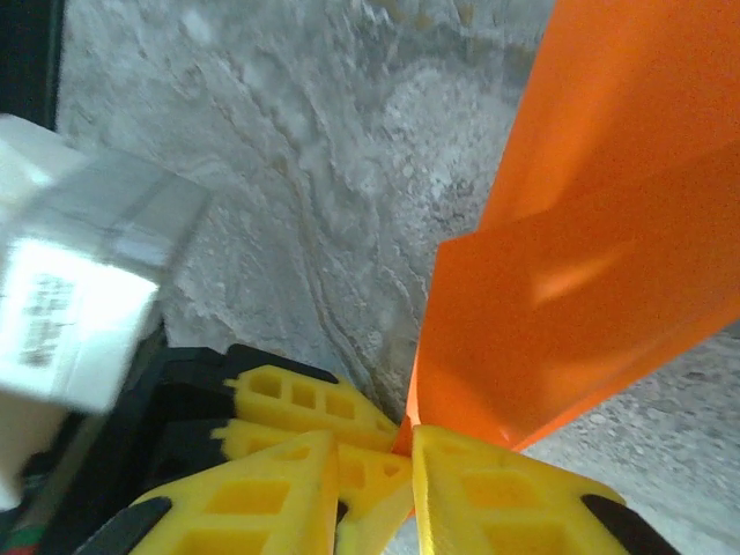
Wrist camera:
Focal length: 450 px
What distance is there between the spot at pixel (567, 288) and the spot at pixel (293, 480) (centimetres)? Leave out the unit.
7.6
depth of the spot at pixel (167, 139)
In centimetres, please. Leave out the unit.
25.1
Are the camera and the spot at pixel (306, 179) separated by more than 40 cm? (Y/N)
N
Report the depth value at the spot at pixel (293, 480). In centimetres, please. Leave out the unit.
6.9
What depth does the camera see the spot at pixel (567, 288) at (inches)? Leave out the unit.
4.2
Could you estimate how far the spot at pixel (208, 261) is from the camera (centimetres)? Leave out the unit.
22.9
